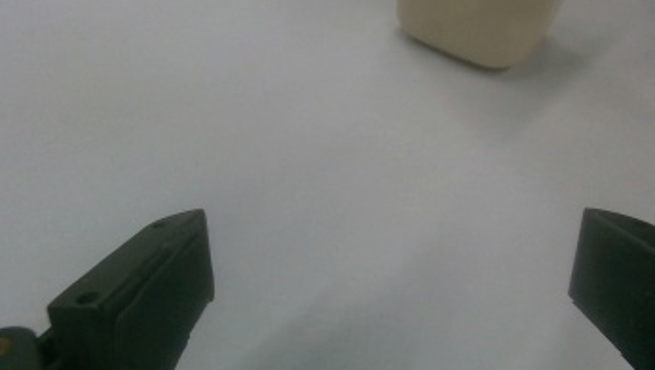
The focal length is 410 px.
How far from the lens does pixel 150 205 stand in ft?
0.550

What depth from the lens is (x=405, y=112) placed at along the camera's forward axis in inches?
8.11

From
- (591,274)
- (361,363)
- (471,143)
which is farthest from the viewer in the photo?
(471,143)

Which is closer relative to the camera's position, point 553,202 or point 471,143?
point 553,202

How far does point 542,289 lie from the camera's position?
0.479ft

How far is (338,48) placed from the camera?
0.788ft

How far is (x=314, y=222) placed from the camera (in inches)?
6.44

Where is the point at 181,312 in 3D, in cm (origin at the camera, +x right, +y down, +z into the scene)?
(-2.7, 2.4, 7.8)

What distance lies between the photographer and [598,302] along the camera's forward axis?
7.6cm

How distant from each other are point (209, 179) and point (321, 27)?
12.9 cm

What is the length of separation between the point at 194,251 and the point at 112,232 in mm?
94

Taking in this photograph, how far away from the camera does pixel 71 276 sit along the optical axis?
14.7 cm

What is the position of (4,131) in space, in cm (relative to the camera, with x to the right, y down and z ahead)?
(-14.3, -2.3, 19.2)

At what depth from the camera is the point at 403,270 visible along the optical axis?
0.151 m

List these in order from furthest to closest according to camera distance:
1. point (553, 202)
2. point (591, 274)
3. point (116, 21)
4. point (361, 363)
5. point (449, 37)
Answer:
point (116, 21) > point (449, 37) > point (553, 202) > point (361, 363) > point (591, 274)

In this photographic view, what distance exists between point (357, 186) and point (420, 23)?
0.363 ft

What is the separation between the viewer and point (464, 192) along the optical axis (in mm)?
174

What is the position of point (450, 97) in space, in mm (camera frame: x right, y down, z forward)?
(65, -46, 214)

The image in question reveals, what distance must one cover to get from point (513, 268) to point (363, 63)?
0.448ft

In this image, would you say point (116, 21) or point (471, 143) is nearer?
point (471, 143)

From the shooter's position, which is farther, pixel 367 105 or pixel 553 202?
pixel 367 105

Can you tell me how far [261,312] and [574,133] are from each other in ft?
0.564

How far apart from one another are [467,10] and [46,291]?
0.709 ft
